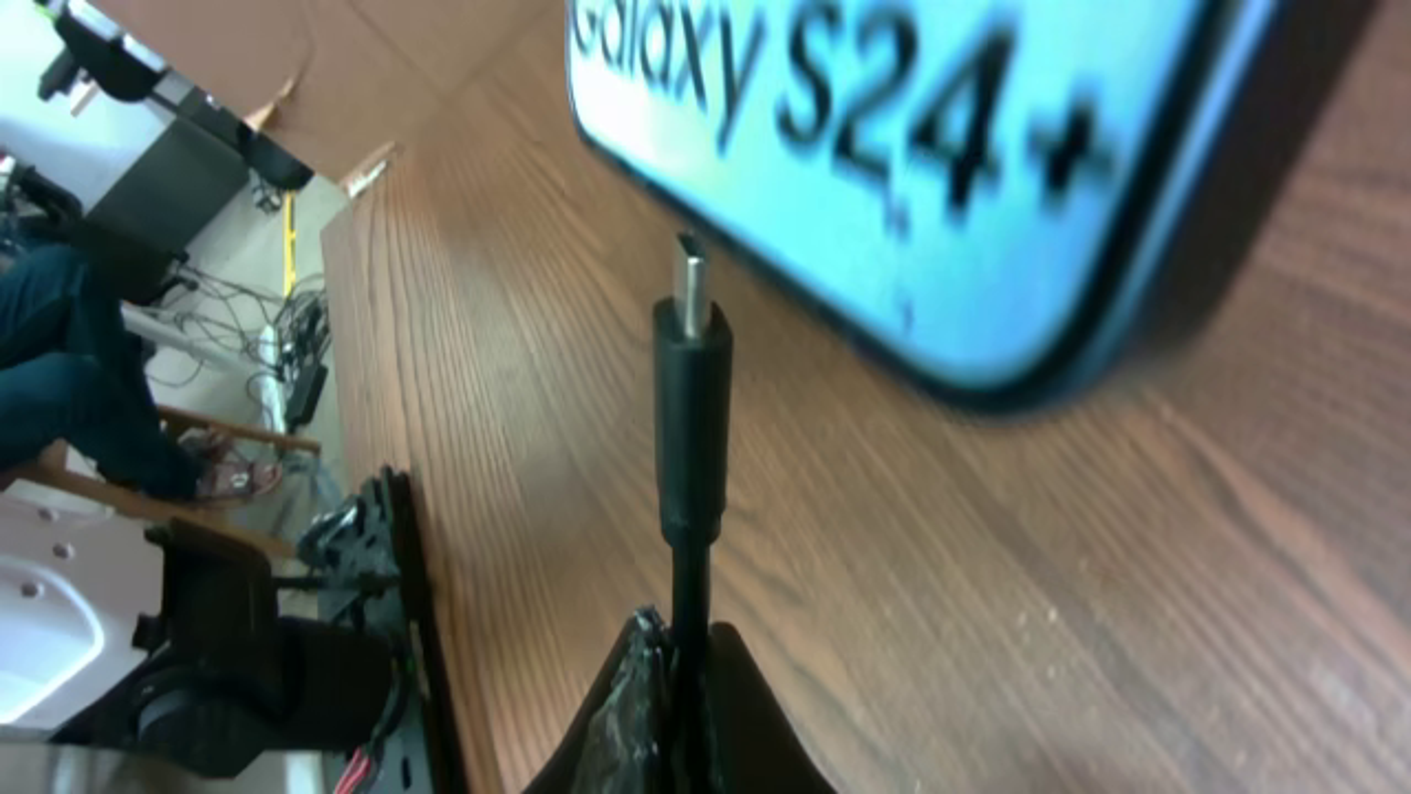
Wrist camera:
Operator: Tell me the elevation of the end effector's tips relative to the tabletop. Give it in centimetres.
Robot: 21.4 centimeters
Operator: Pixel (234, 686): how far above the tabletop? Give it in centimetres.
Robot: 13.0 centimeters
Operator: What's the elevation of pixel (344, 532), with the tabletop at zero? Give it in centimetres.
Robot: 3.3 centimeters
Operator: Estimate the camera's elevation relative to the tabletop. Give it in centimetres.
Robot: 29.9 centimeters
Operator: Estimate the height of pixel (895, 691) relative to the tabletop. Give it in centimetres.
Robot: 0.0 centimeters
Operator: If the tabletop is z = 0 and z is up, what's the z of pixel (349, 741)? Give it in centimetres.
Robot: 4.8 centimeters
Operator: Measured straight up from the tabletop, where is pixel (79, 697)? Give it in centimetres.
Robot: 17.9 centimeters
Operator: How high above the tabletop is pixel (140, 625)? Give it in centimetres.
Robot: 17.2 centimeters
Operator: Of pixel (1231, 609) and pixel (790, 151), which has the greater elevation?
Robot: pixel (790, 151)
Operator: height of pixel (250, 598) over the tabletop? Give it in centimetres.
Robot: 12.5 centimeters
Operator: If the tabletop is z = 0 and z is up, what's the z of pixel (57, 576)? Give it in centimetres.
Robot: 20.4 centimeters
